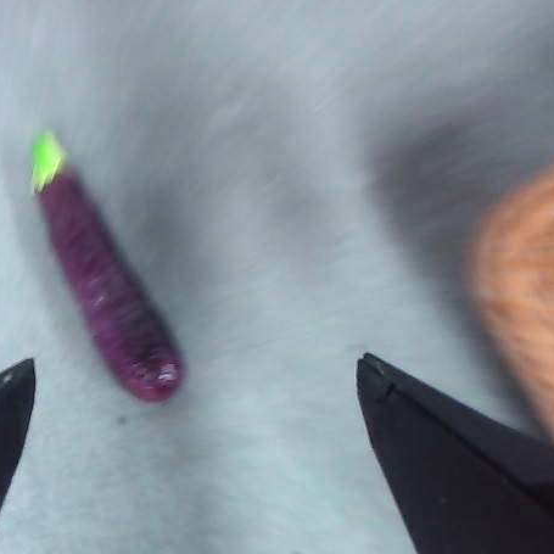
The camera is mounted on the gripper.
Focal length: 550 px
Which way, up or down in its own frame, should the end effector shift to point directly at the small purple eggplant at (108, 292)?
It's down in the gripper's frame.

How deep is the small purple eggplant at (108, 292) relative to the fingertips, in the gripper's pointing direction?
16.5 cm in the pointing direction.

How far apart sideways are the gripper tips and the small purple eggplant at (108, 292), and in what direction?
Roughly 4.9 cm left.

